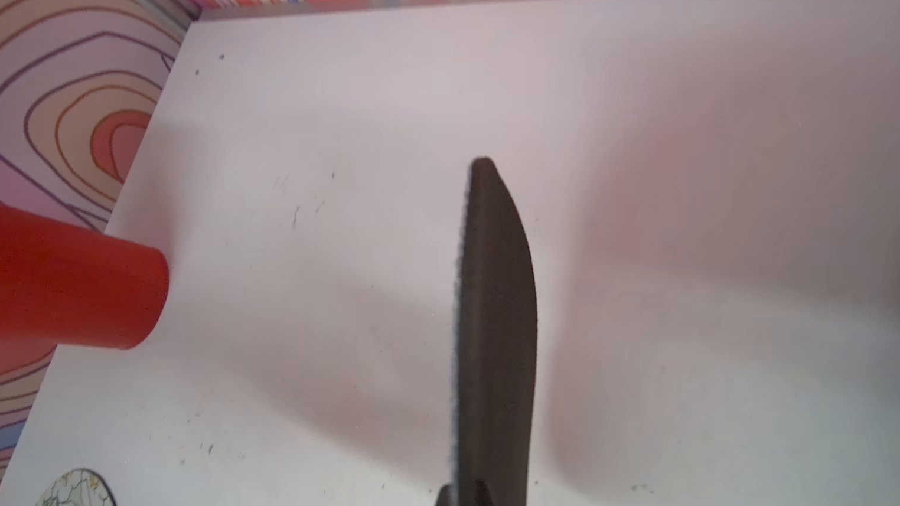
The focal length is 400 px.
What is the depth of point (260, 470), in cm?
30.7
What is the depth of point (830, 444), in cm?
19.0
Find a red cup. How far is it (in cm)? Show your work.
Pixel: (22, 275)
Edges: (38, 339), (46, 219)
Size in pixels = √((46 − 38)² + (339 − 219)²) = 120 px
Actual size ≈ 10.1 cm
Distance = focal length × actual size / size in pixels = 400 × 10.1 / 120 = 33.7 cm
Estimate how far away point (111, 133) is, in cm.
51.9
